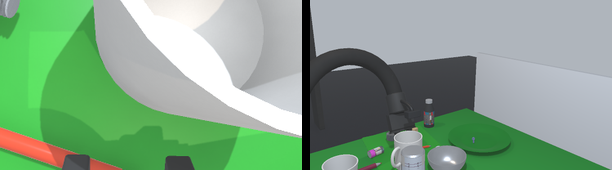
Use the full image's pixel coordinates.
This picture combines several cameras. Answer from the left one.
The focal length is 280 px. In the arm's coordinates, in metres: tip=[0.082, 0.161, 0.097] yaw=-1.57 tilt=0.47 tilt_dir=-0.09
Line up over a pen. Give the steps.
Pen: pixel (34, 149)
Going straight down, the gripper lands at: (122, 157)
Error right in the picture ≈ -0.041 m
Error up in the picture ≈ 0.005 m
Picture right, in the arm's axes = (cos(yaw), sin(yaw)) = (cos(-1.57), sin(-1.57)) = (0.001, -1.000)
Picture up, in the arm's axes = (-sin(yaw), cos(yaw)) = (1.000, 0.001)
Move = error right × picture right + error up × picture up = -0.041 × (0.001, -1.000) + 0.005 × (1.000, 0.001) = (0.005, 0.041) m
Goal = tip + move = (0.082, 0.161) + (0.005, 0.041) = (0.087, 0.202) m
Distance to move = √(0.005² + 0.041²) = 0.041 m
Lined up before the move (within 0.02 m)? 0.041 ≥ 0.02, so no
